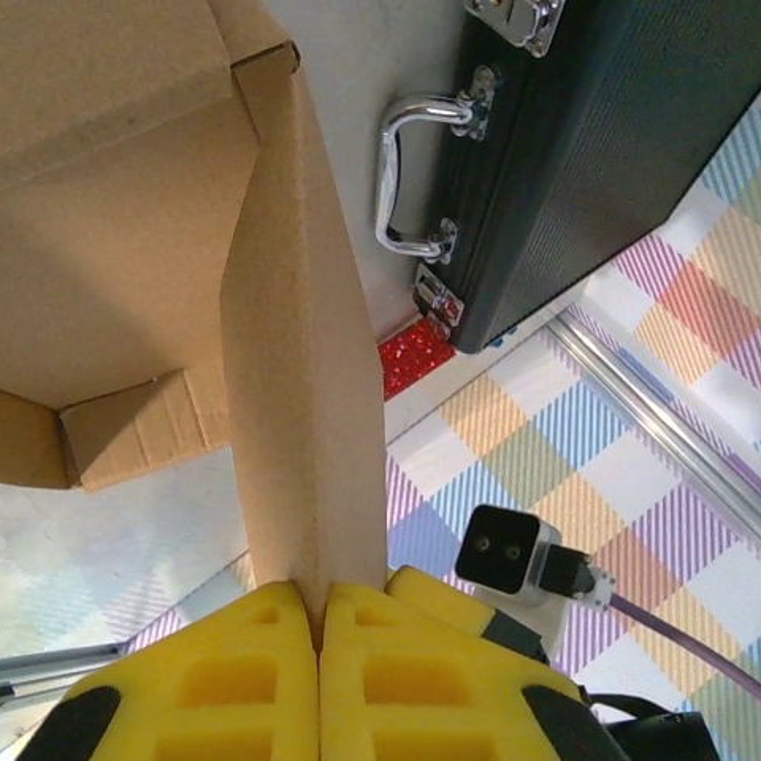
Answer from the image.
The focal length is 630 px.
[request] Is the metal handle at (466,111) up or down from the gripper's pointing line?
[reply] up
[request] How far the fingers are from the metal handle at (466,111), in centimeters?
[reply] 23.0 cm
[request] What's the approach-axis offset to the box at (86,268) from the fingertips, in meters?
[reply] 0.107 m
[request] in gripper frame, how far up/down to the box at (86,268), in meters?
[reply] up by 0.024 m
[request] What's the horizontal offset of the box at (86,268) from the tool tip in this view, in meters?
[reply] left by 0.066 m
